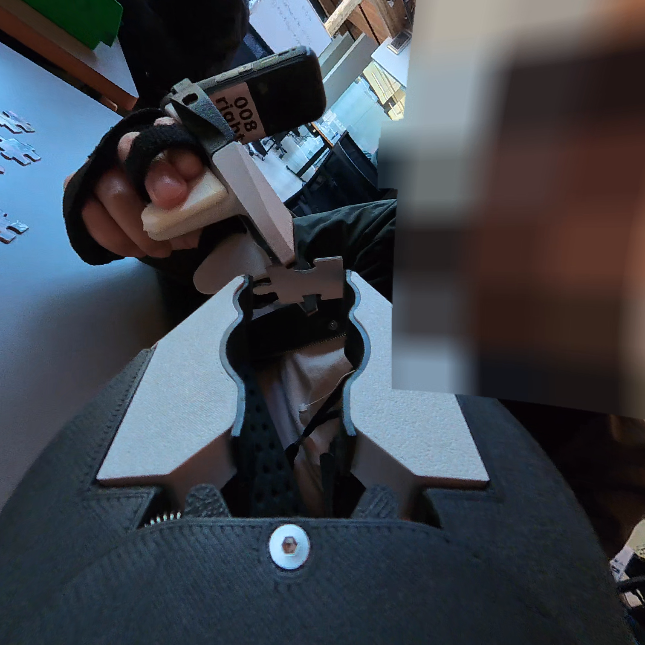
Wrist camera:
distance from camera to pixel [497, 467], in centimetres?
Its depth is about 6.8 centimetres.

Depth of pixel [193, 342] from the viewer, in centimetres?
It's roughly 9.4 centimetres from the lens.

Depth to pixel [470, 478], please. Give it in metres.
0.066 metres.

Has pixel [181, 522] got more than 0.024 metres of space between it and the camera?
Yes.

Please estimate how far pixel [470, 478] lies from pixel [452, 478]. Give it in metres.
They're about 0.003 metres apart.

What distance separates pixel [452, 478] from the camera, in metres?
The depth is 0.066 metres.

